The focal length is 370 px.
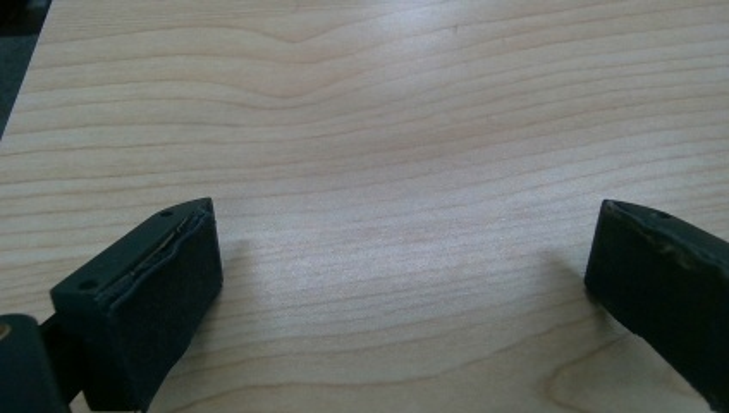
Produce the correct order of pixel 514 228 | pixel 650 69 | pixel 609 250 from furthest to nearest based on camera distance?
pixel 650 69 → pixel 514 228 → pixel 609 250

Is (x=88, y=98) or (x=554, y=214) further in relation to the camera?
(x=88, y=98)

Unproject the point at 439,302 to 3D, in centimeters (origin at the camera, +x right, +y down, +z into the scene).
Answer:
(2.0, 2.6, 10.0)

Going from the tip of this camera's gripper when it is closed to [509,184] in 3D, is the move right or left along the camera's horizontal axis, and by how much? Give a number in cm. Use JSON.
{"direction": "right", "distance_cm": 3.5}

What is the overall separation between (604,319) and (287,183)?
9.6cm

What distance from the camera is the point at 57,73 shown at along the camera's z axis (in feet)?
0.447

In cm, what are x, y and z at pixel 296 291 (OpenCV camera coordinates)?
(-1.9, 2.3, 10.2)

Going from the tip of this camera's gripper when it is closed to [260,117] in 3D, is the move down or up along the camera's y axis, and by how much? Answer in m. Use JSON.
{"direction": "up", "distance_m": 0.032}

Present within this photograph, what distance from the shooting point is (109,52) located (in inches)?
5.53

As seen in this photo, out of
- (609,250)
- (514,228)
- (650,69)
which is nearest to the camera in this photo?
(609,250)

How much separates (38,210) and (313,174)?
8.5 centimetres

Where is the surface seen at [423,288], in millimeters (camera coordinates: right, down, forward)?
(16, 22, 102)

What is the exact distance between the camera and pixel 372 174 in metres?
0.117

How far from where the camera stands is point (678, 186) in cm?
11.3

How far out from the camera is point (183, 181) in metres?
0.117

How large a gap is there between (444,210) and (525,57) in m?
0.069

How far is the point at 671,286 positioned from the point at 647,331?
0.46 inches

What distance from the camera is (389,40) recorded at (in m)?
0.139

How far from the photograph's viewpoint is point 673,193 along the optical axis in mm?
112

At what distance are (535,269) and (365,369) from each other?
54mm

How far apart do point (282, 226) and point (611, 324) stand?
0.093m

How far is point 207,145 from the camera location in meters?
0.122

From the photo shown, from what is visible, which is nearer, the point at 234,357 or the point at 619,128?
the point at 234,357

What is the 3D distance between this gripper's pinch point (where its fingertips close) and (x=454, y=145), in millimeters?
30

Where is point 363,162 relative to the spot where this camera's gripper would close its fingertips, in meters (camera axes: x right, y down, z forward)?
(-0.010, -0.016, 0.007)

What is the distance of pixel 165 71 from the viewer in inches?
5.35

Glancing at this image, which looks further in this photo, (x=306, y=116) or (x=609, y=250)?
(x=306, y=116)
